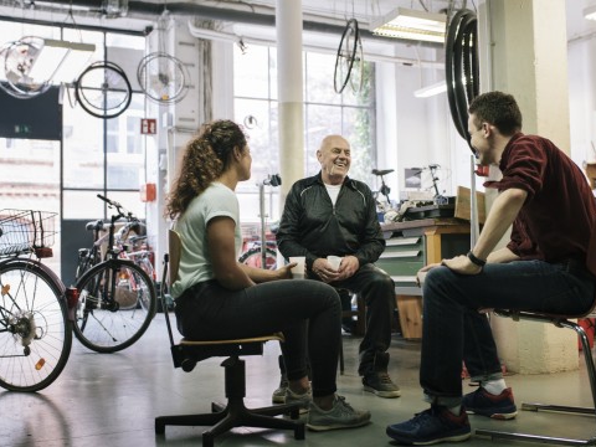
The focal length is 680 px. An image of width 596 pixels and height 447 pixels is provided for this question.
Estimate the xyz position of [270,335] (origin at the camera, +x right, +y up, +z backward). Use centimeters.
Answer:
(-9, -37, -223)

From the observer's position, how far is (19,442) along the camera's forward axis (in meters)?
2.41

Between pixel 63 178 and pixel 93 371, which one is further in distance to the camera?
pixel 63 178

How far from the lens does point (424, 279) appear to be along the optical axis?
2.34 meters

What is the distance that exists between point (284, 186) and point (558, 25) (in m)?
3.25

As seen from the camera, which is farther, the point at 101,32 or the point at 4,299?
the point at 101,32

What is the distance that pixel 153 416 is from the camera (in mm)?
2811

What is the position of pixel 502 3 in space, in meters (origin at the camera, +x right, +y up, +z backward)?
(1.13, 1.22, -3.74)

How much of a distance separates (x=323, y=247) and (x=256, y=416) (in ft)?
4.32

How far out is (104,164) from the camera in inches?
439

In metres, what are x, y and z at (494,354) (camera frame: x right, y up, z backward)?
(0.76, -0.51, -2.62)

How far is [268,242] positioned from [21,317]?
15.0ft

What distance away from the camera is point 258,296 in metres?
2.22

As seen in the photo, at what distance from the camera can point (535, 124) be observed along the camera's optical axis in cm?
358

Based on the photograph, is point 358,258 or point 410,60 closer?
point 358,258

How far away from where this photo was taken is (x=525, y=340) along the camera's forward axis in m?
3.57

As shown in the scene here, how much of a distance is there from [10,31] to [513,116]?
10.3 meters

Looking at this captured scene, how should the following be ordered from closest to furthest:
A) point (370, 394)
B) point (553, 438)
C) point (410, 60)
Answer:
point (553, 438) < point (370, 394) < point (410, 60)

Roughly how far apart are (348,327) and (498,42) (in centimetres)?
268

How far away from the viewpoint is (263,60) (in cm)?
1221

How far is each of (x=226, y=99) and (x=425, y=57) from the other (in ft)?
12.6

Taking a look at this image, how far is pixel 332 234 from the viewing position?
11.4 ft

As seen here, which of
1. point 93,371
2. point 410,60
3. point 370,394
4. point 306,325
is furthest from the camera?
point 410,60
